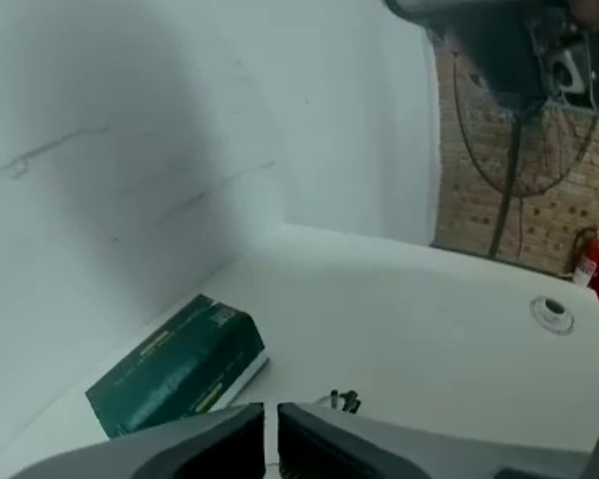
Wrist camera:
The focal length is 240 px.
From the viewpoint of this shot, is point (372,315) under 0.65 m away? Yes.
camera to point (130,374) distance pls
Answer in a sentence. Seen from the camera, point (130,374) lies at a depth of 0.156 m.
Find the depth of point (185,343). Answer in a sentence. As far as I can tell, point (185,343) is 0.187 m from the camera.
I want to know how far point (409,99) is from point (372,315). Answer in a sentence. Between point (409,99) and point (372,315), the distance is 1.250 m.
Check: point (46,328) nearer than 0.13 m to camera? No.
